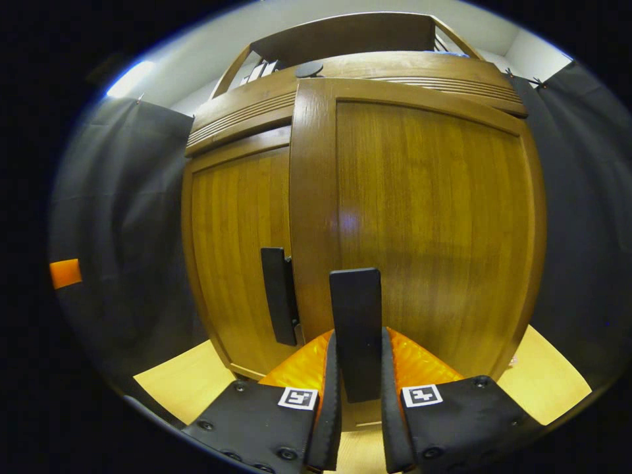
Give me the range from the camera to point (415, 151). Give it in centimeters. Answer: Approximately 14.8 centimeters.
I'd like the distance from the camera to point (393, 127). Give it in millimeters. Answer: I'd say 146 millimeters.
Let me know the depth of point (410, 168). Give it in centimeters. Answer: It's about 15.1 centimeters away.
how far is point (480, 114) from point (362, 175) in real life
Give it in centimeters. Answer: It's about 15.4 centimeters.
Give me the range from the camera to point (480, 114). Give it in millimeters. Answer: It's 128 millimeters away.
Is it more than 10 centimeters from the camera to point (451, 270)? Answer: Yes
